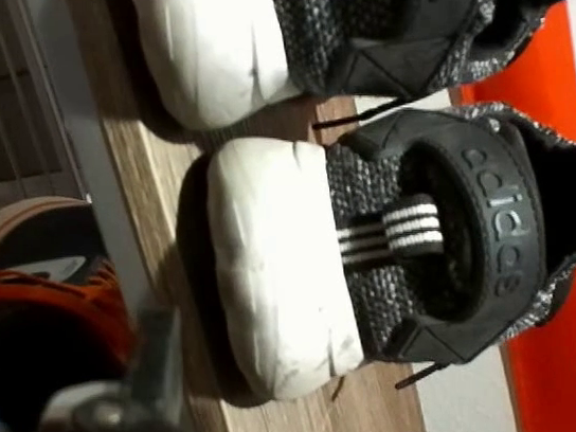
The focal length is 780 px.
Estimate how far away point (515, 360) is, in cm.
86.5
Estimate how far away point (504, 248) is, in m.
0.197
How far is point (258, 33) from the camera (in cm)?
19.7
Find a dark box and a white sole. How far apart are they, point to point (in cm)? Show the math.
Dark box: pixel (19, 150), depth ≈ 85.6 cm
White sole: pixel (269, 205), depth ≈ 21.4 cm
Difference in the image plane ≈ 26.8 cm
Depth difference = 85.6 − 21.4 = 64.2 cm
Total distance = √(difference in the image plane² + depth difference²) = √(26.8² + 64.2²) = 69.6 cm
